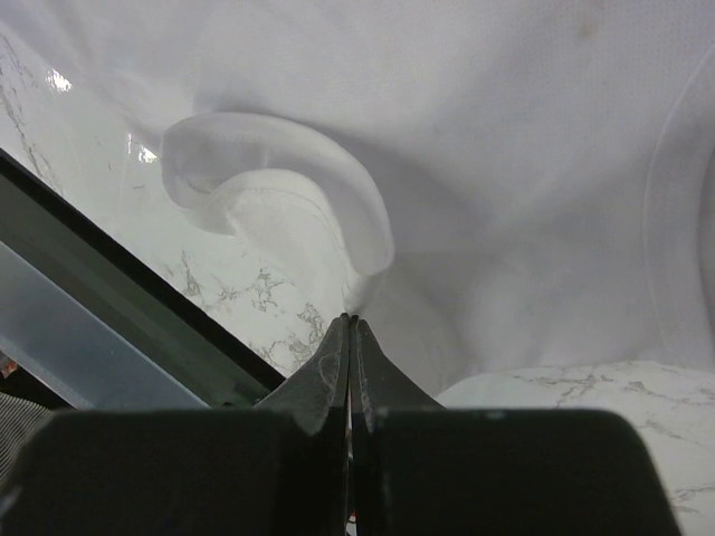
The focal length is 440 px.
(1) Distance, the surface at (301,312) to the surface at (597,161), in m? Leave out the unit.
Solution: 0.189
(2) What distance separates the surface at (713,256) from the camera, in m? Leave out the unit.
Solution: 0.148
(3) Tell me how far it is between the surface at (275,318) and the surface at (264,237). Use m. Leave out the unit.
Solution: 0.092
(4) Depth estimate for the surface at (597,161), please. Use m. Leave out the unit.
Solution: 0.146
